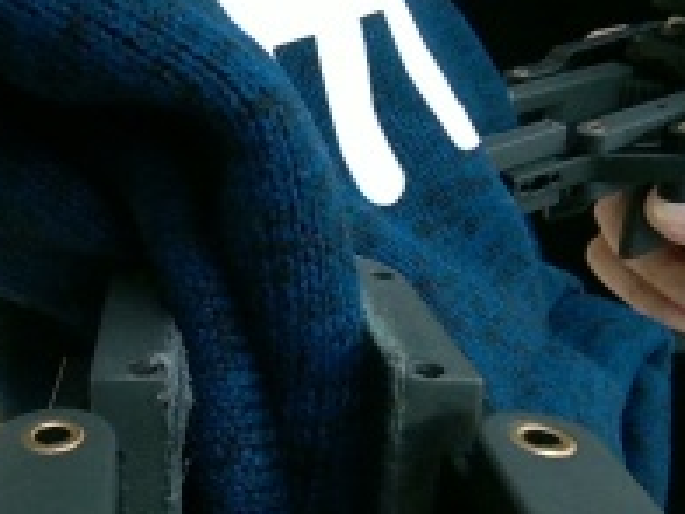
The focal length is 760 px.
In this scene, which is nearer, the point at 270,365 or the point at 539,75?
the point at 270,365

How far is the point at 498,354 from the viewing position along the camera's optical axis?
0.154 metres

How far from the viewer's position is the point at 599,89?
259 millimetres

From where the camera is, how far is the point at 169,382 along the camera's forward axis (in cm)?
7.4

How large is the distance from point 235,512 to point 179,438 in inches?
0.42

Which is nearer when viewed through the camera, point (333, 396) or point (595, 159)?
point (333, 396)

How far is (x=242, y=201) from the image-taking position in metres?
0.080

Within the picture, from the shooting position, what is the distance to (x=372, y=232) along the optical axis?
131 millimetres

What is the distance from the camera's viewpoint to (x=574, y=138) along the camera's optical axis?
0.768 ft

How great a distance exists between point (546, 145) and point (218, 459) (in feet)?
0.542

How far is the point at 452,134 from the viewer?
169mm

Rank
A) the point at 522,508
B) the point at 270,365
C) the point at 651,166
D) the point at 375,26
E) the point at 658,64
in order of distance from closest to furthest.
the point at 522,508 < the point at 270,365 < the point at 375,26 < the point at 651,166 < the point at 658,64

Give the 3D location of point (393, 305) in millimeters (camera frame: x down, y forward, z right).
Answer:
(6, 93, 5)

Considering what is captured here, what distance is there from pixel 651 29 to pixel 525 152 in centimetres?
8.3

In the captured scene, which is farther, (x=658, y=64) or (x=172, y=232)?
(x=658, y=64)

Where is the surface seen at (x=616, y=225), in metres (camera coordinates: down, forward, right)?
(-0.010, 0.260, 0.083)

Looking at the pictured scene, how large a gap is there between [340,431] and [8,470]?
3.8cm

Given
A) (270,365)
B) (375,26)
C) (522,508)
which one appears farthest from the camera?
(375,26)

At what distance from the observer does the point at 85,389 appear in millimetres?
80

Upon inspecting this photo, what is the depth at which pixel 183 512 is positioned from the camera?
0.274 feet

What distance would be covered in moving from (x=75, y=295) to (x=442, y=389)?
48 mm

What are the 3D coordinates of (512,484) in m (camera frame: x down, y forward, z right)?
(0.019, 0.067, 0.014)

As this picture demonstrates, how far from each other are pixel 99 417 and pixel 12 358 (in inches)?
2.31
